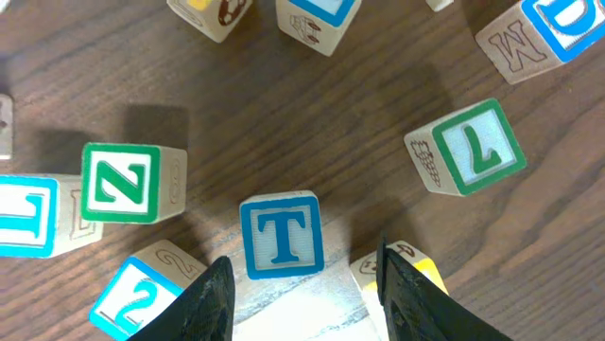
With 0.08 m more along my pointing direction, would I still be short of the pale block near (463, 148)? (Y/N) -> N
how far left or right do the fingers have to go to be in line with the blue-edged block near (280, 216)
Report lengths in meters. -> That's 0.007 m to the left.
Compute the x-y correction (tool frame, no approach) needed to point the gripper at the pale block near (463, 148). Report lengths in meters. -> The offset is 0.063 m to the right and 0.030 m up.
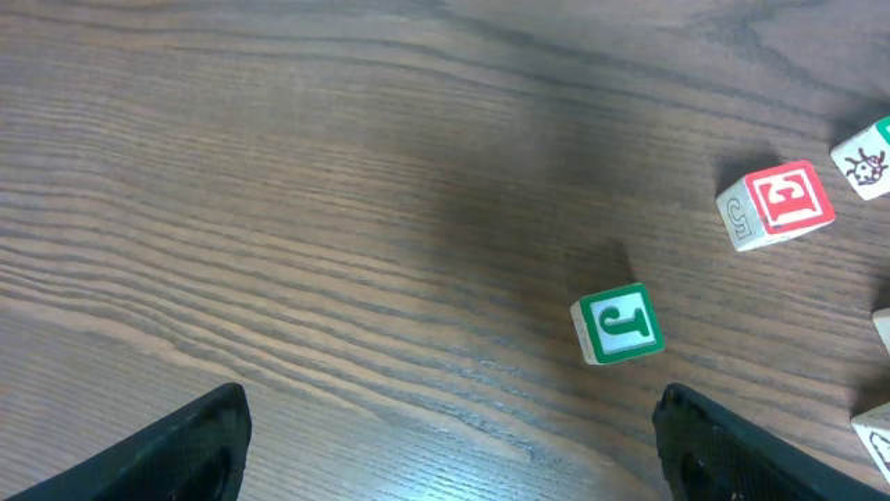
With 0.084 m more along my pointing direction, would I still be short of the red-lettered block near (773, 206)? (Y/N) -> Y
how far left or right do the fingers have to go to be in line with the green block near (613, 313)
Report lengths in meters. -> That's 0.073 m to the right.
Compute the x-y correction (tool frame, no approach) needed to point the gripper at the red-lettered block near (773, 206). Report lengths in meters. -> The offset is 0.145 m to the right and 0.003 m up.
